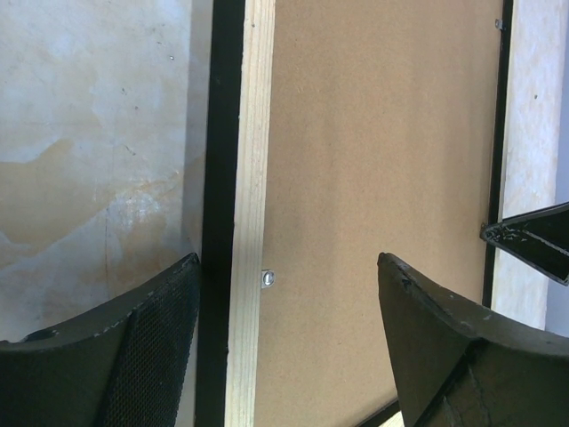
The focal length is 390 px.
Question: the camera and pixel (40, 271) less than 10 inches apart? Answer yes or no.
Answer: Yes

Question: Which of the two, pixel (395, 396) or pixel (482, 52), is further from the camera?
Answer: Pixel (482, 52)

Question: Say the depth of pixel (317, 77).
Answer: 7 inches

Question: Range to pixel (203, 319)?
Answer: 6 inches

